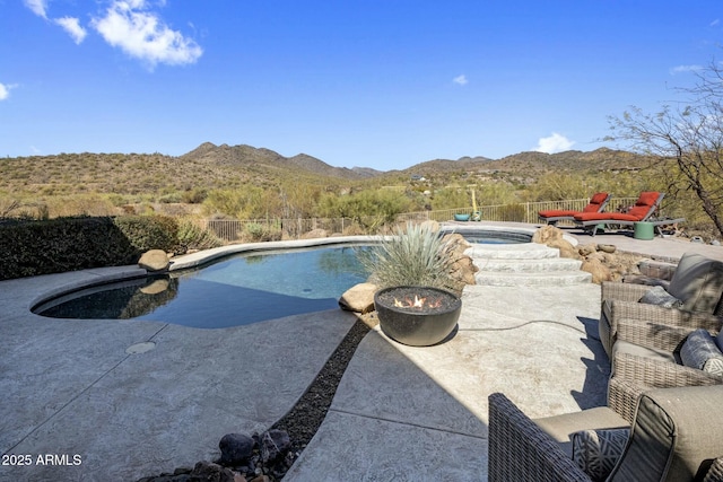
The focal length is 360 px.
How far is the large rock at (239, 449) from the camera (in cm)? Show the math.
Opposite edges: (218, 447), (255, 447)
Real span: about 20.4 cm
Span in pixels = 255 - 218 = 37 px
Depth = focal length * real span / span in pixels = 360 * 20.4 / 37 = 198.5 cm
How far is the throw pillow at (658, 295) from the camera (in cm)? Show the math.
Opposite edges: (642, 295), (681, 303)
Real span: about 33.7 cm
Span in pixels = sqrt((681 - 642)^2 + (303 - 295)^2) = 40 px
Depth = focal length * real span / span in pixels = 360 * 33.7 / 40 = 303.3 cm
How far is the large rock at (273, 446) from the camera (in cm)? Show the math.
Opposite edges: (275, 429), (275, 461)
Real span: about 18.8 cm
Span in pixels = 461 - 429 = 32 px
Depth = focal length * real span / span in pixels = 360 * 18.8 / 32 = 211.5 cm
